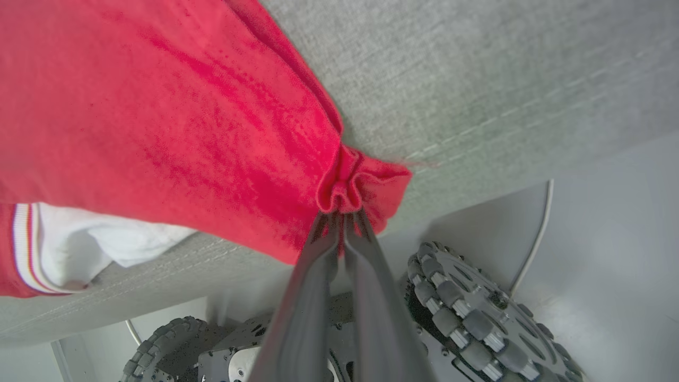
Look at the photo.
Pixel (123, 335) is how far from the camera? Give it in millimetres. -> 660 millimetres
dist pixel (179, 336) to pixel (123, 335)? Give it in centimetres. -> 38.6 centimetres
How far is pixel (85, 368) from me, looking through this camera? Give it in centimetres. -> 76.0 centimetres
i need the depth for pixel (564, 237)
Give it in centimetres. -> 32.2 centimetres
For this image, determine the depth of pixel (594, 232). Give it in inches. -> 12.5 inches
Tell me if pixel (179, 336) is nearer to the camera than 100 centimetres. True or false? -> true
